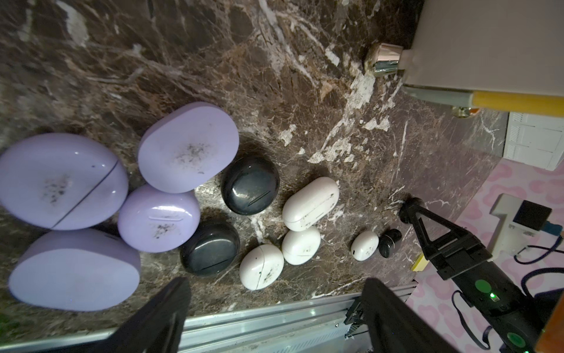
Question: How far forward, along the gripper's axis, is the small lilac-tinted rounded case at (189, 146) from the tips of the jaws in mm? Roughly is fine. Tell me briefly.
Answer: I'd say 44 mm.

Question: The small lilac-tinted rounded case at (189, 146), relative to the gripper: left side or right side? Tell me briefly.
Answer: Left.

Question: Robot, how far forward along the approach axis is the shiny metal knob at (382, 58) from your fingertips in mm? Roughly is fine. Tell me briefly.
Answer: Roughly 125 mm ahead of the tips.

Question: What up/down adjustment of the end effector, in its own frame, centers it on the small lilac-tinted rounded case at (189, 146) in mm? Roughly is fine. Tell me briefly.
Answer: You need 52 mm up.

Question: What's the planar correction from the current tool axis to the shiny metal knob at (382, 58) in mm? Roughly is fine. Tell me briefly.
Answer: Adjust 89 mm to the right and 96 mm up.

